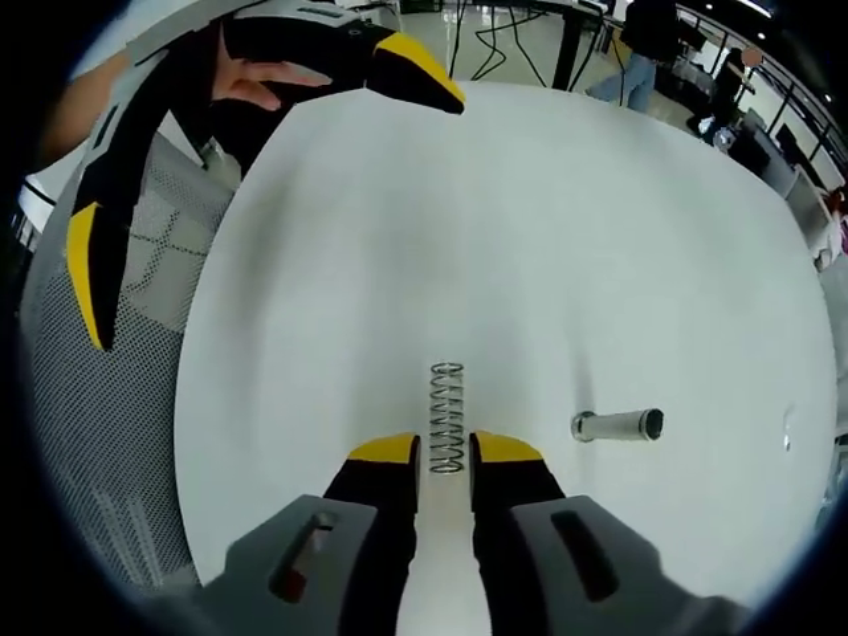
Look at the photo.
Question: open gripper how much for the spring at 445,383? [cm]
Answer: I'd say 1.5 cm.

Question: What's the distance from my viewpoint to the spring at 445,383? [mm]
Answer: Roughly 131 mm.

